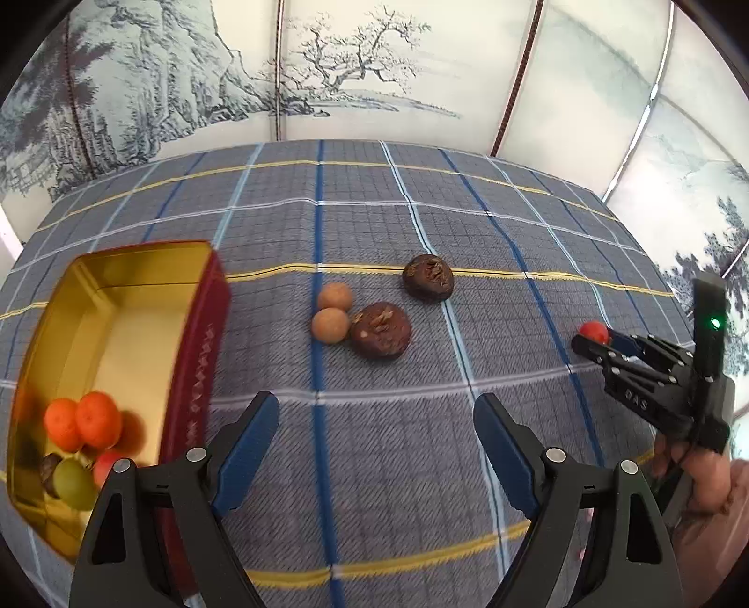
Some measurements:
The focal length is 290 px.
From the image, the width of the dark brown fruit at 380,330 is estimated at 40 mm.
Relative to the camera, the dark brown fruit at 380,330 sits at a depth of 184 mm.
